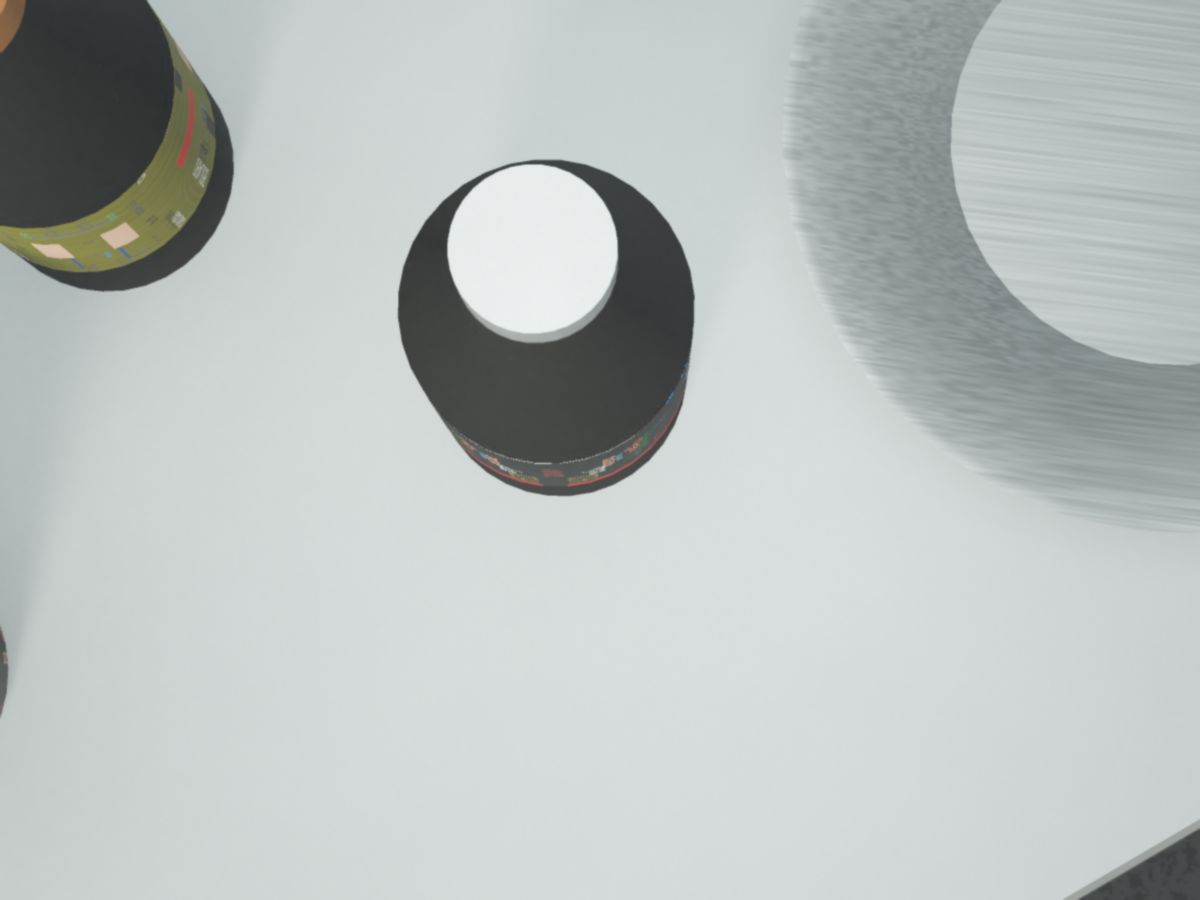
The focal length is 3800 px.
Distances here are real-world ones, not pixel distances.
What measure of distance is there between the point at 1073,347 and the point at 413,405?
0.157 m

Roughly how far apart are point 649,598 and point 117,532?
127 millimetres

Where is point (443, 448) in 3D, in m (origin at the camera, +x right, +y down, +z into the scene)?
(-0.037, 0.000, 0.902)

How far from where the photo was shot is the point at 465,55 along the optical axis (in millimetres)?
908

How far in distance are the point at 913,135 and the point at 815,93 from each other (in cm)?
2.6

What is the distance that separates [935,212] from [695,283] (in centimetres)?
5.9

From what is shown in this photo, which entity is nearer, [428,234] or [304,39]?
[428,234]

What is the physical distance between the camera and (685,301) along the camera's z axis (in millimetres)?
759

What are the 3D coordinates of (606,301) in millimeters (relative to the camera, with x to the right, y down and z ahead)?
(1, -27, 688)

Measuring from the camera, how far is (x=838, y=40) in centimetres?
89.4

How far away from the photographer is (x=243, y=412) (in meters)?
0.903

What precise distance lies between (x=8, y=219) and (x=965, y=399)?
0.237 m

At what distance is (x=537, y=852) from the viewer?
2.934 ft

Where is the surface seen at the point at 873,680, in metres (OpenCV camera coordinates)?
(0.065, 0.054, 0.896)

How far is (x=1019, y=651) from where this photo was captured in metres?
0.896

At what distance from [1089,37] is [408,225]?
16.8cm

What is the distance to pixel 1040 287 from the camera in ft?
2.948

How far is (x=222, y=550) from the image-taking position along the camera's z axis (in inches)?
35.45

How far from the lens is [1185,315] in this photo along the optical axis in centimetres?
89.8

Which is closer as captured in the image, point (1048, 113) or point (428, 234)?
point (428, 234)
